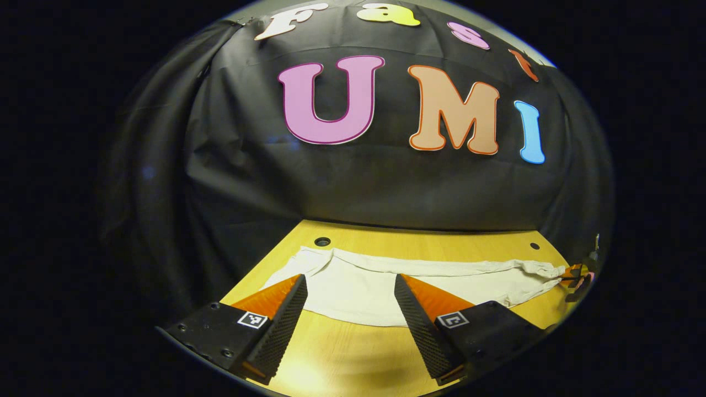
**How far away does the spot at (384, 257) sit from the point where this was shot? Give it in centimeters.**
Roughly 46.2 cm from the viewpoint.

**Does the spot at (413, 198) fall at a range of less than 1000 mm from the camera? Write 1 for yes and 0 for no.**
1

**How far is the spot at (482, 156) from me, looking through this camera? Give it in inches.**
Looks like 15.8 in.

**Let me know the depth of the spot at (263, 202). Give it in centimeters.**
60.7 cm or so.

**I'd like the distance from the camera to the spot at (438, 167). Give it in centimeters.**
I'd say 44.8 cm.

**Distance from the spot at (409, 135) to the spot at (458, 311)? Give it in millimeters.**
Best guess: 449 mm.

